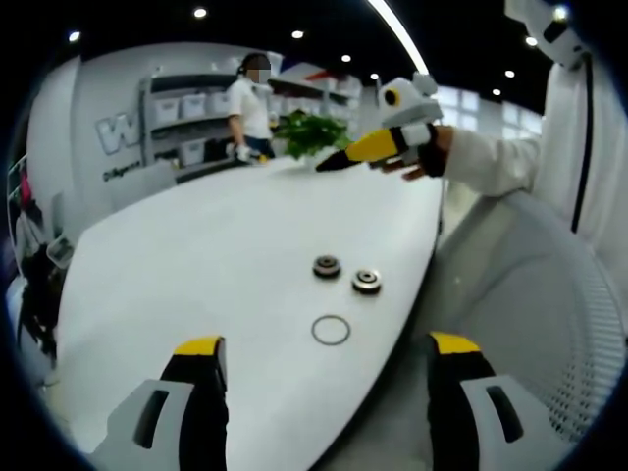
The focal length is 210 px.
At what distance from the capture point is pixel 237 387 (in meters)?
0.160

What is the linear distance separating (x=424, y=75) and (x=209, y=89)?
2.890 m

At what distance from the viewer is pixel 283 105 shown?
8.395ft

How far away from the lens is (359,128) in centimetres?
472.1

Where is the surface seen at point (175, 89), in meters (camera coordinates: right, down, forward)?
(-1.765, -1.819, 1.536)

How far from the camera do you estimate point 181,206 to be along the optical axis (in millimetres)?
615

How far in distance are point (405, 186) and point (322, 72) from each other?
13.555 feet

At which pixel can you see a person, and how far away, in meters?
[251,108], 1.316 meters

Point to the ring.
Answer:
(332, 330)

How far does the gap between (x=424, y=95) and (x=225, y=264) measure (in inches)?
15.85

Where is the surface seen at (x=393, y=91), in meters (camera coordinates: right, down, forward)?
(0.094, -0.194, 0.209)

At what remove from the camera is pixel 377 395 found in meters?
0.165

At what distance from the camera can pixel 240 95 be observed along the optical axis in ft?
3.967

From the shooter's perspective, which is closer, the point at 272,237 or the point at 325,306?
the point at 325,306

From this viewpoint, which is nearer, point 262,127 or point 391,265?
point 391,265

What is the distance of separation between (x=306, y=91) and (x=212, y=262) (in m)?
3.753

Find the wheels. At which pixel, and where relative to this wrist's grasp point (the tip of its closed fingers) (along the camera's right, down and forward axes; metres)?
(328, 265), offset (0.006, -0.022, 0.192)

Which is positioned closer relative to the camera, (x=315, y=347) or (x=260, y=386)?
(x=260, y=386)

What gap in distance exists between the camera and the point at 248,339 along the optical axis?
214mm

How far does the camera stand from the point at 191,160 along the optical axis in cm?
192.5
